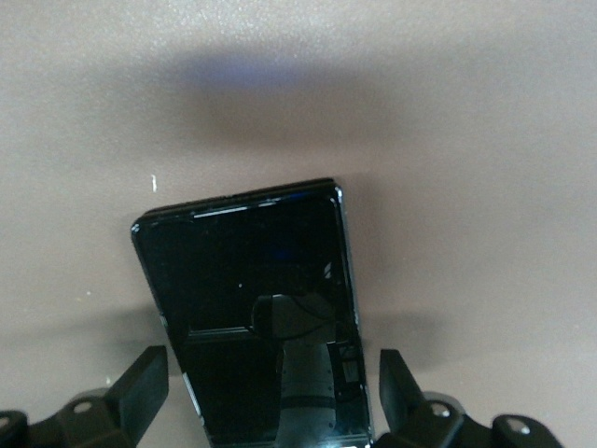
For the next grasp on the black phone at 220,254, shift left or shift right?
Left, I think.

